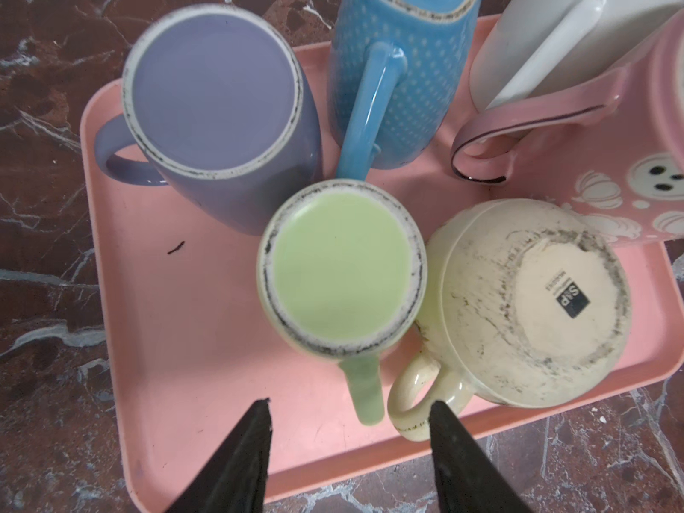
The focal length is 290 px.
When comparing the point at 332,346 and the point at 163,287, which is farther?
the point at 163,287

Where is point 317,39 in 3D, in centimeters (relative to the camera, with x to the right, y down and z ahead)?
(-1.8, -15.8, 22.4)

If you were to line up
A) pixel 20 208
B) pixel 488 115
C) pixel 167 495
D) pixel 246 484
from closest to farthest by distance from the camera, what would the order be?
pixel 246 484 < pixel 488 115 < pixel 167 495 < pixel 20 208

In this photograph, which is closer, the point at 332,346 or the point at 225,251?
the point at 332,346

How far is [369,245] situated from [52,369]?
22.9 centimetres

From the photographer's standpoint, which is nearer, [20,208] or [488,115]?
[488,115]

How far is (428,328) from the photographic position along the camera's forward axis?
142mm

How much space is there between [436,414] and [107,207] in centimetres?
23.0

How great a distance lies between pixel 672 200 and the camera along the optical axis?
0.107 metres

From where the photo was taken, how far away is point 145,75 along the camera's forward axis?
12.3 cm

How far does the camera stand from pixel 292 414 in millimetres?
191

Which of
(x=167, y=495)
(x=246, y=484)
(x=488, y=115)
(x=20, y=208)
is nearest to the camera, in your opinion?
(x=246, y=484)

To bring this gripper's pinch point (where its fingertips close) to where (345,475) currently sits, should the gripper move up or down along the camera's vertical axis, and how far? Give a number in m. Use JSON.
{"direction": "down", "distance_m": 0.074}

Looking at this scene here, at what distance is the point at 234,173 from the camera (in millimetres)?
120

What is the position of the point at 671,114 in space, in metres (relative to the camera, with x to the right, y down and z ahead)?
(0.118, -0.048, 0.098)

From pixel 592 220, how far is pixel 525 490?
17.4 cm

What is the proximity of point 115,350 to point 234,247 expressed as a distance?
0.297 feet

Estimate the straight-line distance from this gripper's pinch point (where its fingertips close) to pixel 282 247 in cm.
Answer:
5.9

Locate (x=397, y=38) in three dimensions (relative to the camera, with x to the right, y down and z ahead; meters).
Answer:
(0.024, -0.085, 0.119)

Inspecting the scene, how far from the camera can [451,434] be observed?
0.076 meters

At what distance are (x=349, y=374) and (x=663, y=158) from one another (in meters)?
0.139

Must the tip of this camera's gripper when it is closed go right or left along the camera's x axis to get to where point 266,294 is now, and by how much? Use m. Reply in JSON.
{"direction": "left", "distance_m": 0.028}

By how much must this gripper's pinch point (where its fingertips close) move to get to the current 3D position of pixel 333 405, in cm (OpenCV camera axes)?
(-0.8, 4.2, 9.8)

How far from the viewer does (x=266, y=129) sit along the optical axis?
0.122m

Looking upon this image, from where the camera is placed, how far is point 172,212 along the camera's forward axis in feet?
0.668

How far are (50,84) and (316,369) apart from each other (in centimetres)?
26.7

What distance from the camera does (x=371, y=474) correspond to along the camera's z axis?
0.191 m
